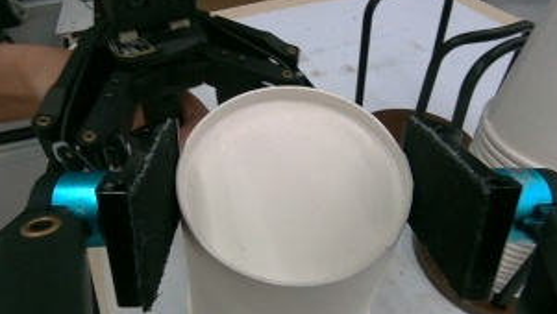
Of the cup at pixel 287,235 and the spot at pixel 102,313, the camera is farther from the spot at pixel 102,313.
